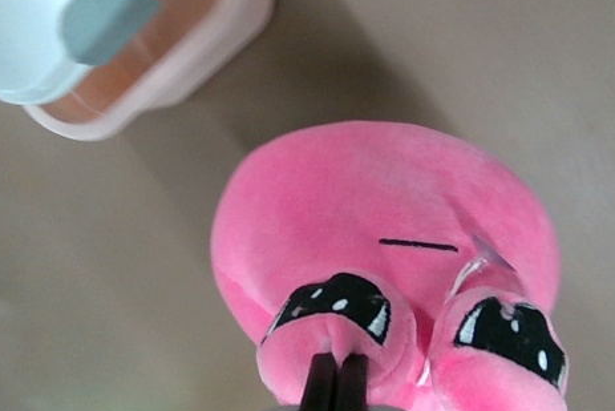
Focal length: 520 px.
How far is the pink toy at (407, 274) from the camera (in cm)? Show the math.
True size ≈ 14.4 cm
Opposite edges: (213, 236), (553, 304)
Size in pixels = √((553 − 213)² + (304 − 236)²) = 347 px
Depth = focal length × true size ÷ size in pixels = 520 × 14.4 ÷ 347 = 21.6 cm
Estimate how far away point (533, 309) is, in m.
0.18
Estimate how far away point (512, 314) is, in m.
0.17
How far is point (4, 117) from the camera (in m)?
0.60
